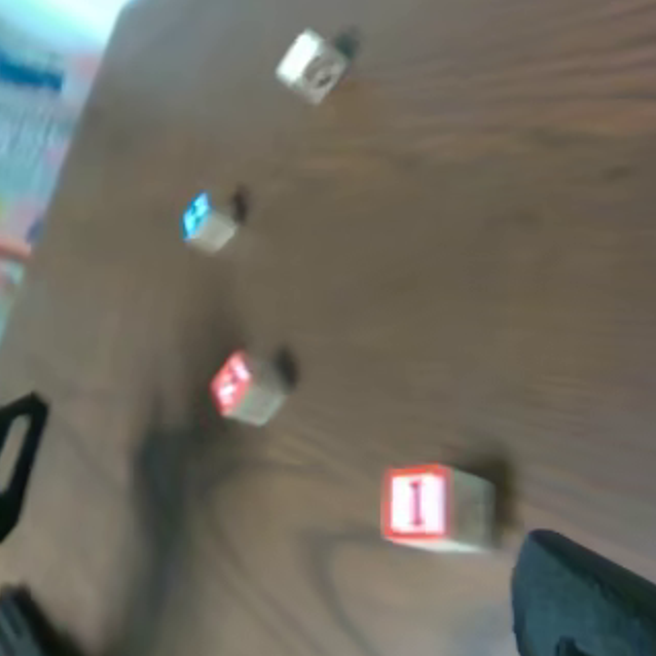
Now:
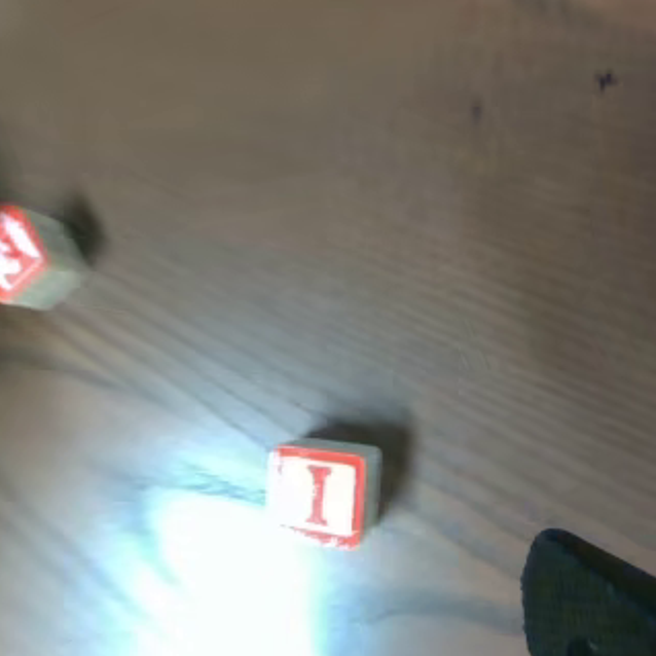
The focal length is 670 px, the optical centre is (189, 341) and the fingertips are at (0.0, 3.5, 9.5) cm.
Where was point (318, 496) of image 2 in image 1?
[416, 504]
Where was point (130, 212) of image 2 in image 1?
[314, 351]
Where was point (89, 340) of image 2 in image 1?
[290, 440]
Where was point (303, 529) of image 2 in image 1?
[406, 532]
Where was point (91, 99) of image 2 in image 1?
[291, 285]
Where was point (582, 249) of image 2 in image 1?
[618, 293]
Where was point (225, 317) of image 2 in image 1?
[374, 405]
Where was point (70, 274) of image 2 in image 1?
[278, 396]
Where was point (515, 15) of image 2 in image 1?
[545, 153]
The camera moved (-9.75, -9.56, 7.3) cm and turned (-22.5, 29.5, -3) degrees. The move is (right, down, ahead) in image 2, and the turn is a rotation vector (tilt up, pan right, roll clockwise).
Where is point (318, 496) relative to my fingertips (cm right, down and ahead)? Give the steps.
Same point in image 1: (416, 504)
Lens distortion: small
Corrected for the turn = (416, 504) rotated by (22.5, -29.5, 3) degrees = (55, 232)
Parallax in y = 232 - 496 = -264 px
Pixels from centre = 232 - 341 = -109 px
Depth = (focal length * move down - pixels from centre * move ahead) / parallax = (670 * (-9.56) - (-109) * 7.3) / (-264) = (-6405.2 - (-795.7)) / (-264) = -5609.5 / (-264) = 21.2 cm
Right of the camera = (x - centre x) * depth / focal length = (318 - 189) * 21.2 / 670 = 4.1 cm
Down from the camera = (y - centre y) * depth / focal length = (496 - 341) * 21.2 / 670 = 4.9 cm
From the fingertips = (right, down, depth) - fingertips = (4.1, 4.9, 21.2) - (0.0, 3.5, 9.5) = (4.1, 1.4, 11.7) cm
Between the fingers? no
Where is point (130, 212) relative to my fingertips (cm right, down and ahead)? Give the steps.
Same point in image 1: (314, 351)
Lens distortion: small
Corrected for the turn = (314, 351) rotated by (22.5, -29.5, 3) degrees = (-43, 61)
Parallax in x = -43 - 130 = -173 px
Pixels from centre = -43 - 189 = -232 px
Depth = (focal length * move right - pixels from centre * move ahead) / parallax = (670 * (-9.75) - (-232) * 7.3) / (-173) = (-6532.5 - (-1693.6)) / (-173) = -4838.9 / (-173) = 28.0 cm
Right of the camera = (x - centre x) * depth / focal length = (130 - 189) * 28.0 / 670 = -2.5 cm
Down from the camera = (y - centre y) * depth / focal length = (212 - 341) * 28.0 / 670 = -5.4 cm
From the fingertips = (right, down, depth) - fingertips = (-2.5, -5.4, 28.0) - (0.0, 3.5, 9.5) = (-2.5, -8.9, 18.5) cm
Between the fingers? no
